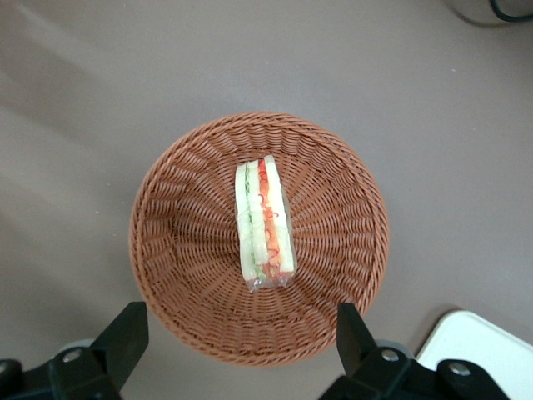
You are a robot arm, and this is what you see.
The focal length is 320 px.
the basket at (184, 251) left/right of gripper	left
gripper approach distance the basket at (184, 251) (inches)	9
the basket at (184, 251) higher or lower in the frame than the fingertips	higher
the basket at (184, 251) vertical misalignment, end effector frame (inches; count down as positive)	2
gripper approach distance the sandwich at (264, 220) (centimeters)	15
